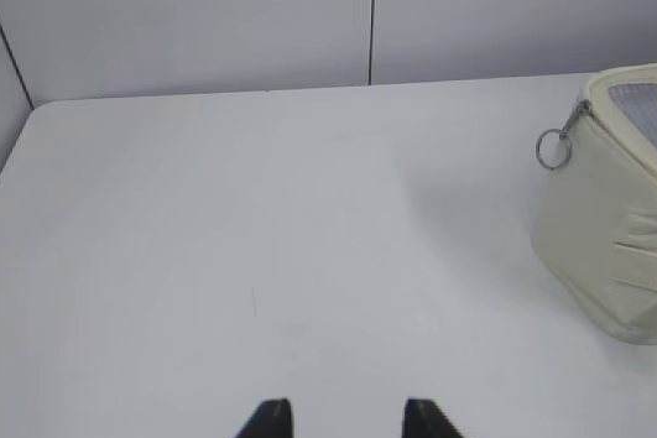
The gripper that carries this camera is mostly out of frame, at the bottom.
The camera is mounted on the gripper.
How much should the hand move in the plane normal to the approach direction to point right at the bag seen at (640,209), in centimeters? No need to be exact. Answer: 19 centimeters right, 3 centimeters down
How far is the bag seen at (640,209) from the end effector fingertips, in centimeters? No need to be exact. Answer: Approx. 34 centimeters
